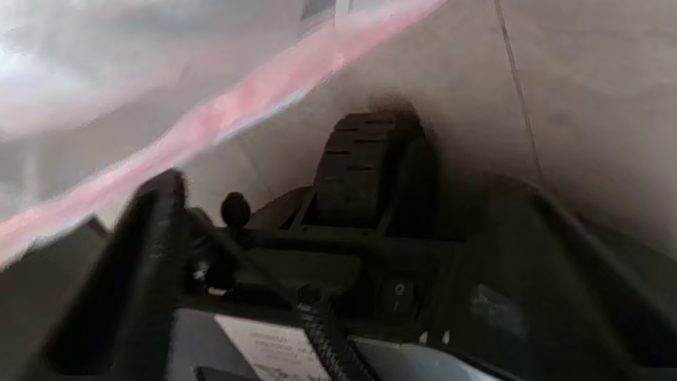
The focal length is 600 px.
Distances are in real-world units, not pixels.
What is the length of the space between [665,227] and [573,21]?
0.705 feet

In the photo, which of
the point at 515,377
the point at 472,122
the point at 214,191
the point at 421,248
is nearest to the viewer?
the point at 515,377

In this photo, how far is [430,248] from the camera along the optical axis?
384mm

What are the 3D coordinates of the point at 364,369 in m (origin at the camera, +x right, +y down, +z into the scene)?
(0.015, 0.109, 0.358)

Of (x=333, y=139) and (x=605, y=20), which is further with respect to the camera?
(x=333, y=139)

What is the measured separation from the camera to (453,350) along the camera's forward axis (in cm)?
32.5

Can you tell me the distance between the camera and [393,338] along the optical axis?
338mm

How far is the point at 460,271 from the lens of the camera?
363 millimetres

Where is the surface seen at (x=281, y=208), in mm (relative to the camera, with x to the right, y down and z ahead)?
(-57, 18, 571)

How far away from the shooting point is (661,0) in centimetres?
40.1

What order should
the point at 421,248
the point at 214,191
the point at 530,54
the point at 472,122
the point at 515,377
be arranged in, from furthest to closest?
1. the point at 214,191
2. the point at 472,122
3. the point at 530,54
4. the point at 421,248
5. the point at 515,377

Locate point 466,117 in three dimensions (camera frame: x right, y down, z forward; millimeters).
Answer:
(108, -62, 520)

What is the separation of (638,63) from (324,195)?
24.2 centimetres

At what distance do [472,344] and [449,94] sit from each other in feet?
0.801

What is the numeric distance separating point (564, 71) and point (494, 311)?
20.8cm

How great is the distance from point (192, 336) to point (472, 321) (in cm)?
21.7

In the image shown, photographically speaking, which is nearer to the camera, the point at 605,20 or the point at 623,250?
the point at 605,20

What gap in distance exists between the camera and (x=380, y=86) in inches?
20.72

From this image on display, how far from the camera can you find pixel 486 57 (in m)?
0.471

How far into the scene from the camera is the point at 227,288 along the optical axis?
40.6cm

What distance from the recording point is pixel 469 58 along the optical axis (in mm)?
478

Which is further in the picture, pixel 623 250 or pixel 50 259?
pixel 50 259

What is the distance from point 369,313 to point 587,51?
0.250 metres
